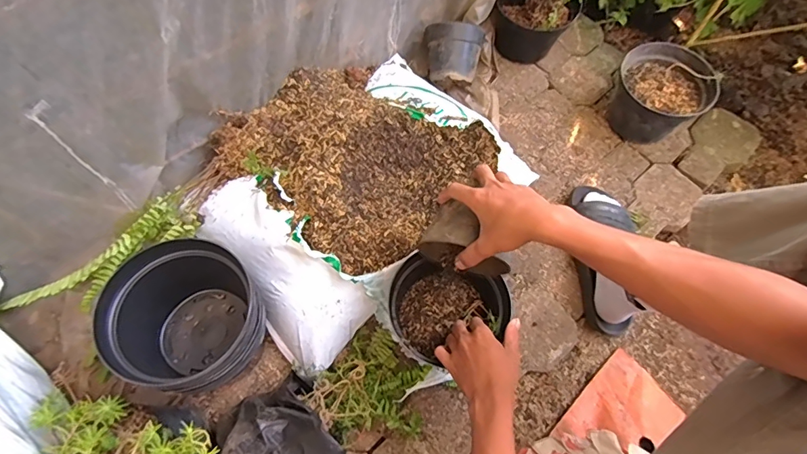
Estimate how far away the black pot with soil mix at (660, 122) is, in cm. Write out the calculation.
Opposite edges: (613, 91), (720, 91)
Real span ≈ 21.4 cm
Span in pixels = 720 - 613 = 107 px
Focal length ≈ 450 px
Depth = focal length · real span / span in pixels = 450 · 21.4 / 107 = 90.0 cm
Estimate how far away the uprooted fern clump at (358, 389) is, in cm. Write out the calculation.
Opposite edges: (413, 362), (341, 443)
Real span ≈ 15.8 cm
Span in pixels = √((413 - 341)² + (443 - 362)²) = 108 px
Depth = focal length · real span / span in pixels = 450 · 15.8 / 108 = 65.8 cm
